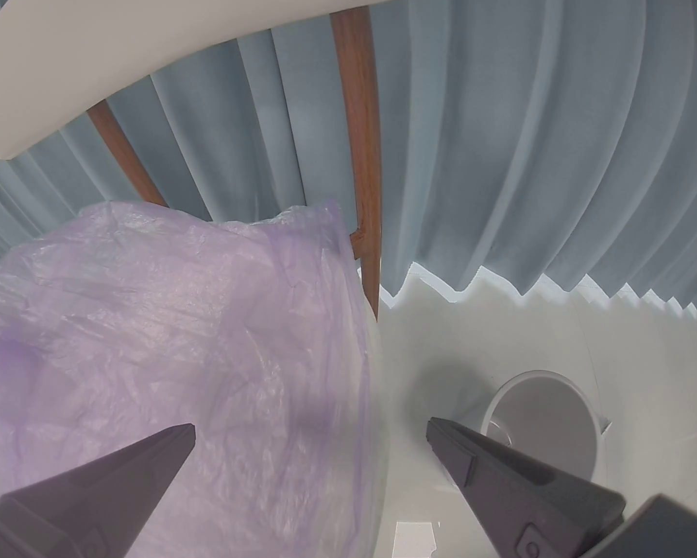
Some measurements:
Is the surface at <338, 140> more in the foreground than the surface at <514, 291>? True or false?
true

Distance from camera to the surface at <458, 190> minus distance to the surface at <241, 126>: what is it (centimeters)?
The surface at <458, 190> is 12.9 centimeters farther back.

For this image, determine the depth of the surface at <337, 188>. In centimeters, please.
The camera is 47.1 centimeters from the surface at <337, 188>.

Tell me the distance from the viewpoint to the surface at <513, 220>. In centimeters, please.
About 56.6 centimeters from the camera.

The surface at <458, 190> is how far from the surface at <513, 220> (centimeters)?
Roughly 18.6 centimeters in a straight line.

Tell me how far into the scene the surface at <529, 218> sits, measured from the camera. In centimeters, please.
It's 52.9 centimeters away.

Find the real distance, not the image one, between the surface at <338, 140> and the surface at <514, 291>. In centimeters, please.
roughly 62.9 centimeters

